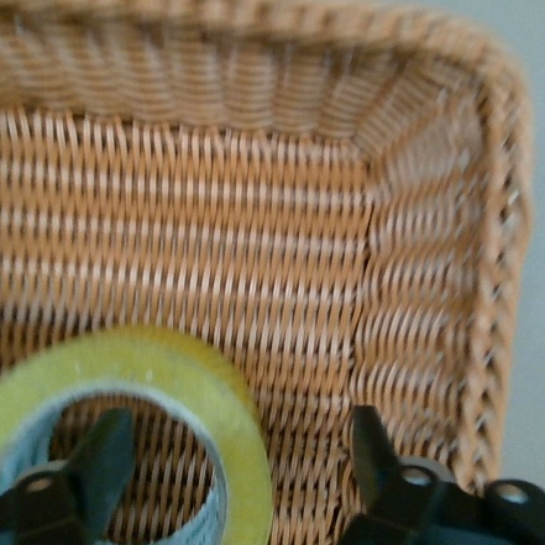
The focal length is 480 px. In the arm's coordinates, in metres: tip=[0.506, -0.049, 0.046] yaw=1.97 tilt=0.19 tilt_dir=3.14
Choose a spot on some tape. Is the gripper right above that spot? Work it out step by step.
Tape: at (235, 407)
Going straight down, the gripper lands at: (241, 424)
Error right in the picture ≈ -0.002 m
Error up in the picture ≈ 0.007 m
Picture right, in the arm's axes = (cos(yaw), sin(yaw)) = (cos(1.97), sin(1.97)) = (-0.389, 0.921)
Picture up, in the arm's axes = (-sin(yaw), cos(yaw)) = (-0.921, -0.389)
Move = error right · picture right + error up · picture up = -0.002 · (-0.389, 0.921) + 0.007 · (-0.921, -0.389) = (-0.006, -0.005) m
Target = tip + move = (0.506, -0.049) + (-0.006, -0.005) = (0.500, -0.054) m
Distance to move = √((-0.006)² + (-0.005)²) = 0.008 m
Lined up (within 0.02 m)? 0.008 < 0.02, so yes
